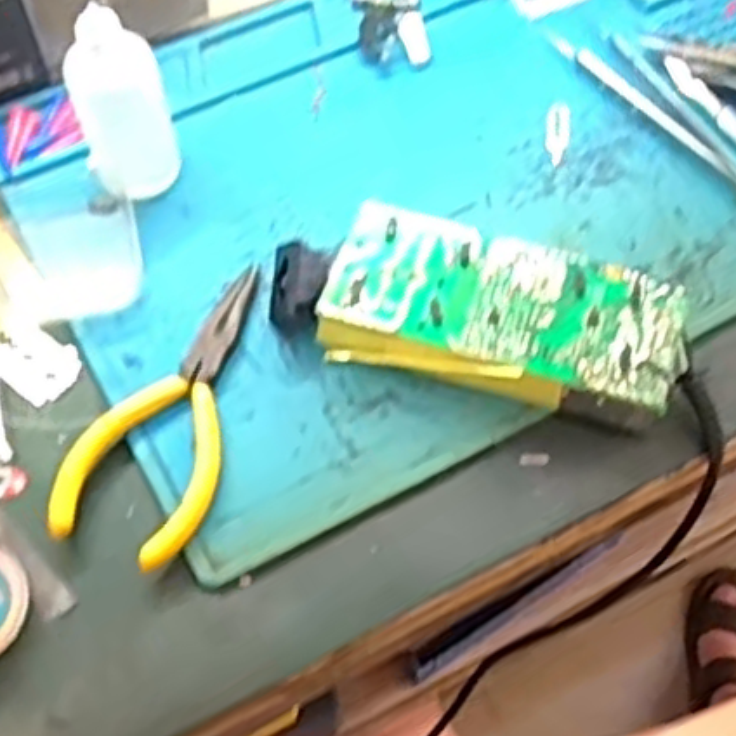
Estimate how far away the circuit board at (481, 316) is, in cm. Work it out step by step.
Edges: (279, 262), (687, 358)
Physical size across the view ≈ 16.4 cm
Size in the image = √((687 - 279)² + (358 - 262)²) = 419 px
Focal length ≈ 1030 px
Distance = focal length × physical size / size in the image = 1030 × 16.4 / 419 = 40.3 cm
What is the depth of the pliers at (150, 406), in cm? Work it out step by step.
Edges: (255, 267), (53, 538)
Physical size across the view ≈ 12.7 cm
Size in the image = √((255 - 53)² + (538 - 267)²) = 338 px
Distance = focal length × physical size / size in the image = 1030 × 12.7 / 338 = 38.7 cm
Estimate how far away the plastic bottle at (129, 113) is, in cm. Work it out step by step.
Edges: (89, 3), (153, 199)
Physical size across the view ≈ 8.2 cm
Size in the image = √((153 - 89)² + (199 - 3)²) = 206 px
Distance = focal length × physical size / size in the image = 1030 × 8.2 / 206 = 41.0 cm
